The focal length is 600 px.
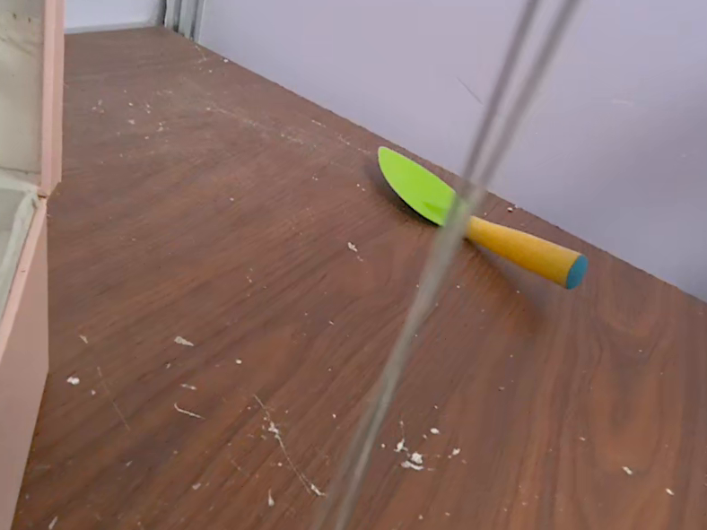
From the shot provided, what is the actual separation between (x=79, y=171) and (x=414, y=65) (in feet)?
1.236

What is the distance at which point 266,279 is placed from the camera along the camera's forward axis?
1.178ft

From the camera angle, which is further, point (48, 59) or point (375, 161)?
point (375, 161)

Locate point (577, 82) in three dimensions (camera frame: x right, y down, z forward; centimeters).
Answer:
(21.2, -15.8, 59.9)

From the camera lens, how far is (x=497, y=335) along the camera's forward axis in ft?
1.292

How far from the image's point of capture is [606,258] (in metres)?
0.555

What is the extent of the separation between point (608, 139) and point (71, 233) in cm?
49.4

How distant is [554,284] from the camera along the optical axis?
18.75 inches

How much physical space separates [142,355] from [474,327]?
21.1cm

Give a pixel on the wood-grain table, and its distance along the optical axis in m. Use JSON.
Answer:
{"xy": [545, 447], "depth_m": 0.319}

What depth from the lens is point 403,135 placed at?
67.5 cm

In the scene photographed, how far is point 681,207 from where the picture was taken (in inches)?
23.59

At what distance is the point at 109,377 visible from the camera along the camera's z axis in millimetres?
263

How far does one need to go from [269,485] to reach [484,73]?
492 millimetres

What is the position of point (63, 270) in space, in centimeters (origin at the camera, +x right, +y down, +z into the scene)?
(-15.2, 0.4, 31.1)

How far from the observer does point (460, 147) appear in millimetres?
660

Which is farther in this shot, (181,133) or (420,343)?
(181,133)

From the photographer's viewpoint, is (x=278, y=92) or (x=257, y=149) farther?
(x=278, y=92)
